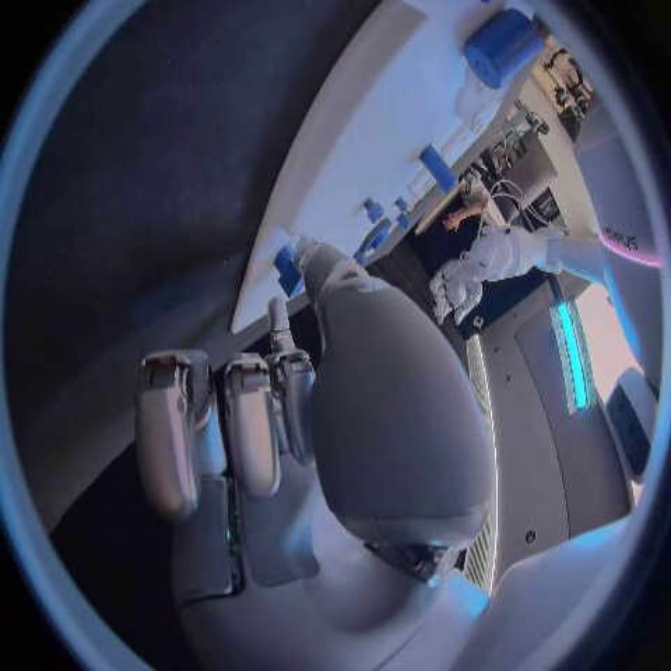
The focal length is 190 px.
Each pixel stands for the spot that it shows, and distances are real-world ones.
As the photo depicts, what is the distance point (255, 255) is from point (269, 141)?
0.058 meters

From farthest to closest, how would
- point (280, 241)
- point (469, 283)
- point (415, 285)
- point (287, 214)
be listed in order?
point (415, 285) → point (469, 283) → point (280, 241) → point (287, 214)

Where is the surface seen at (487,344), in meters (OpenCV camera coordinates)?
(2.244, 0.107, 2.142)

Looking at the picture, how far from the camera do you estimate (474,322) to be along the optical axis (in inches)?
97.63

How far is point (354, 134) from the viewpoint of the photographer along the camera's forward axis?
0.217ft

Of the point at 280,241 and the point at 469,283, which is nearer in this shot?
the point at 280,241

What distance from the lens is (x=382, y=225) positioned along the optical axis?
26.8 centimetres

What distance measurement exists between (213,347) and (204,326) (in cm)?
4.9

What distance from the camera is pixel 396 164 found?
11.5cm

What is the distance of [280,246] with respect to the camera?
121 millimetres

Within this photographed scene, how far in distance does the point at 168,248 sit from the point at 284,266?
0.248 feet

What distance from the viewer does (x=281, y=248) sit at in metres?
0.125

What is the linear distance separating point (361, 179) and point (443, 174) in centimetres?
8.7

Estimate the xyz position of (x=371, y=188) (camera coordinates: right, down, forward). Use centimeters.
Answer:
(3.0, -8.8, 12.3)

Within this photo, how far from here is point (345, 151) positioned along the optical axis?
0.073 m

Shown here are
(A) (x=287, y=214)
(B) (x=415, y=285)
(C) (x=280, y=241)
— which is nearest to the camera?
(A) (x=287, y=214)

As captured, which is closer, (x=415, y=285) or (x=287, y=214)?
(x=287, y=214)

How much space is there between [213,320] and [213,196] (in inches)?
3.78

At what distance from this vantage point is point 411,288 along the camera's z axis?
1.767 meters

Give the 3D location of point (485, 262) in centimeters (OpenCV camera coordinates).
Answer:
(35.3, -13.3, 32.9)

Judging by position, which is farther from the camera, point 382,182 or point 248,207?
point 382,182

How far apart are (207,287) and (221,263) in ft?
0.055

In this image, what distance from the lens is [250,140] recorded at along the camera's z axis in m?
0.056
